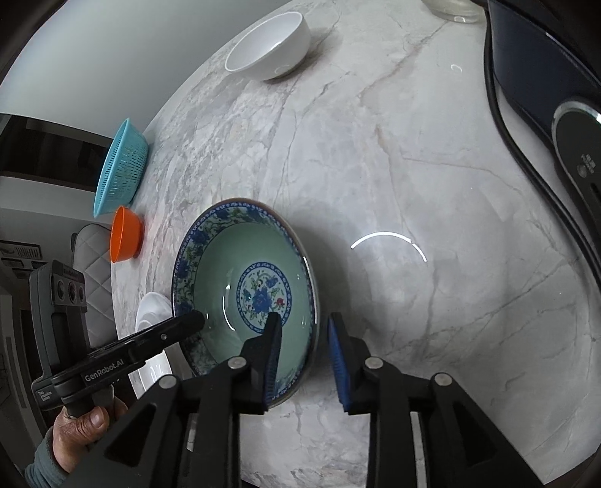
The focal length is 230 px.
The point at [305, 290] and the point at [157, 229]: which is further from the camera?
It would be the point at [157, 229].
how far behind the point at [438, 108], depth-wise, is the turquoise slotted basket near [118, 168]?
by 21.9 centimeters
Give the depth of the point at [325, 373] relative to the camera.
Approximately 15.5 centimeters.
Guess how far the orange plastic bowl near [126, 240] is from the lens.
That's 32.8 centimeters.
